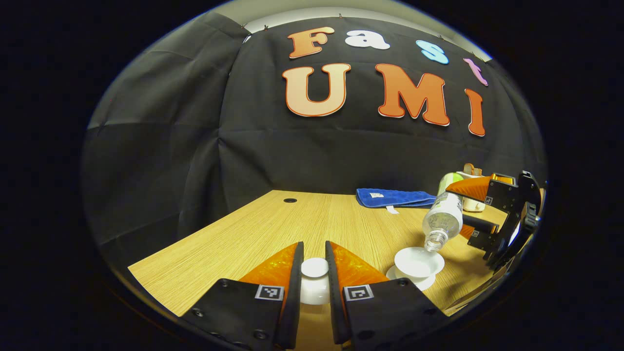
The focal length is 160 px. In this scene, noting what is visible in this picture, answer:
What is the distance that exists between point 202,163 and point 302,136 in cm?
46.3

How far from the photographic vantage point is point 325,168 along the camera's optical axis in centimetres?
70.5

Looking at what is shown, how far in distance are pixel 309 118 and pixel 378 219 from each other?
0.536 m

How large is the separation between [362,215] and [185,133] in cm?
73.5

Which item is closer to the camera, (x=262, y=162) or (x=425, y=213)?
(x=425, y=213)

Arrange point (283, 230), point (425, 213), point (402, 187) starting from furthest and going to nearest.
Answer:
point (402, 187) > point (425, 213) > point (283, 230)

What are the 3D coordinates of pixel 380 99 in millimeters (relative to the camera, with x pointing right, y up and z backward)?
(294, 389, -548)

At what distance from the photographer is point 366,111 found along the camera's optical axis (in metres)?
0.583

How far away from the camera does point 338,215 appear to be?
48.7 cm

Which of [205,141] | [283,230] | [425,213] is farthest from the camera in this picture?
[205,141]

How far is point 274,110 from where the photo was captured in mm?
637

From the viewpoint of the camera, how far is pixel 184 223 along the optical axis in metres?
0.431

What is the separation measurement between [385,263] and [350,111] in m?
0.630

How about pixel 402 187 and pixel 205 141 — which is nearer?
pixel 205 141

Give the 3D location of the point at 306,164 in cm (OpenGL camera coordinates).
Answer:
(-2.6, 7.4, -71.0)

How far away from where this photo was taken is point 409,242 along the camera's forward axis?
0.958 ft

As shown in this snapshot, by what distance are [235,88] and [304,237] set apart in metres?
0.798

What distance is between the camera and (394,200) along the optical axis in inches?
21.91

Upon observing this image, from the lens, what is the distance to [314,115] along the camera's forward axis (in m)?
0.637

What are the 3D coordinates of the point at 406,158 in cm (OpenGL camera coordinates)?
(41.5, 10.1, -59.3)

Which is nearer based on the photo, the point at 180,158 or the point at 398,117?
the point at 180,158

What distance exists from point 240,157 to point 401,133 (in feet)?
2.455

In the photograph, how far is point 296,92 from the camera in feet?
1.988
